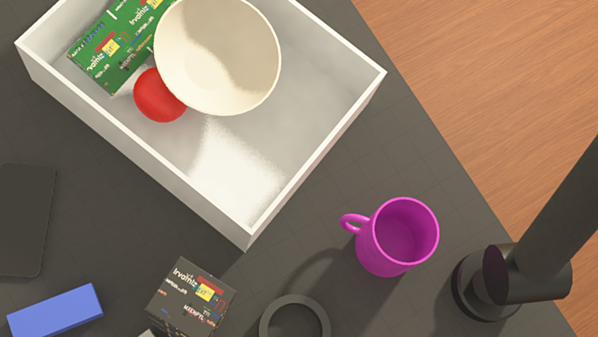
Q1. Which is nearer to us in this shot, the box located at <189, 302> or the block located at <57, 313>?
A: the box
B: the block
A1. A

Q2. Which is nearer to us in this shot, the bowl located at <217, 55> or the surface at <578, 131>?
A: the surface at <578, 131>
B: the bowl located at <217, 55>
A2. B

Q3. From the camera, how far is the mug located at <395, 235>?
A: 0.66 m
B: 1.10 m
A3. B

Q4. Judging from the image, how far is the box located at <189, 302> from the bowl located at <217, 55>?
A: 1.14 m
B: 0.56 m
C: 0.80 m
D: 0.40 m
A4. D

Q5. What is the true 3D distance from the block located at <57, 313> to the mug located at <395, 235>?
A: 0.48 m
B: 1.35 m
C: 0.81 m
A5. A

